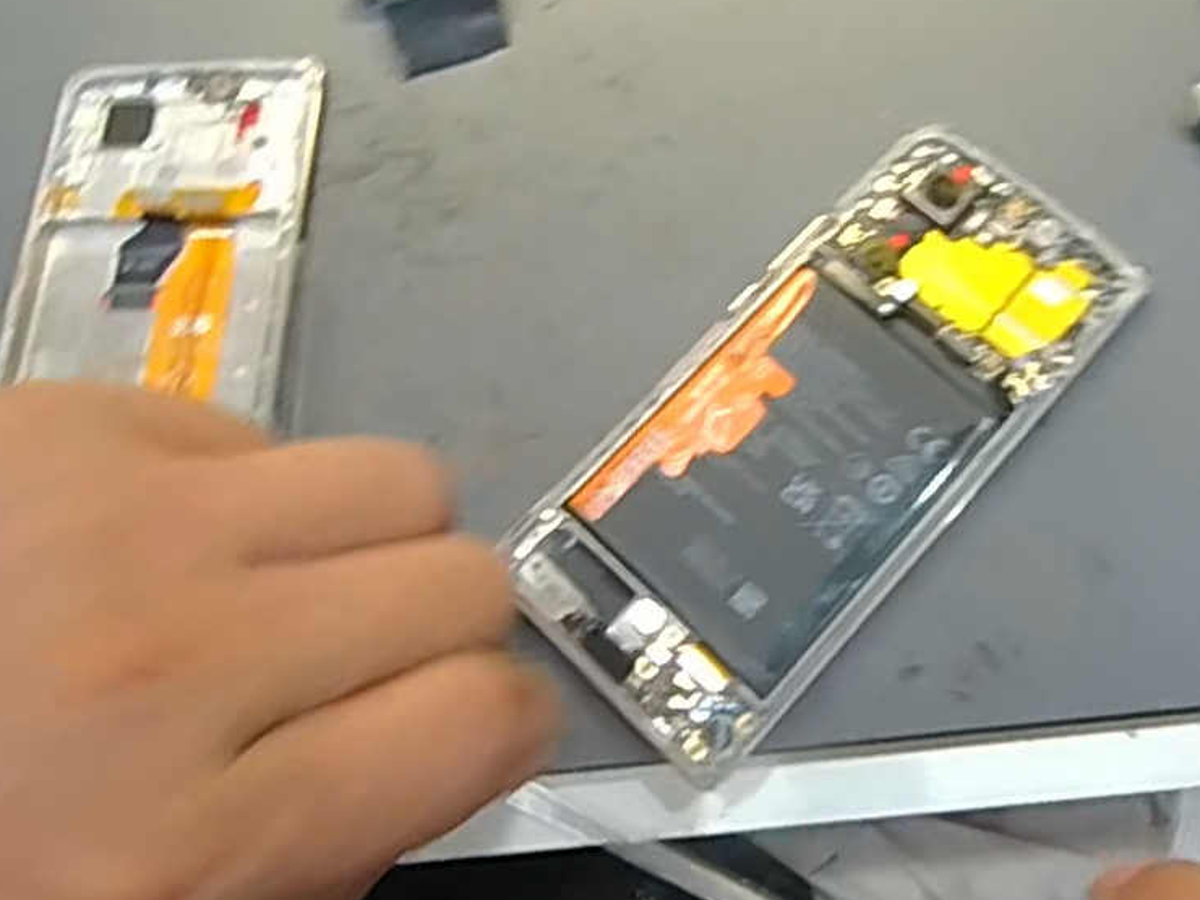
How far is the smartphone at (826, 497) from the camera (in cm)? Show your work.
Edges: (1046, 195), (595, 691)
Actual size across the view ≈ 15.8 cm
Size in the image = √((1046 − 595)² + (691 − 195)²) = 670 px
Focal length ≈ 1010 px
Depth = focal length × actual size ÷ size in the image = 1010 × 15.8 ÷ 670 = 23.8 cm
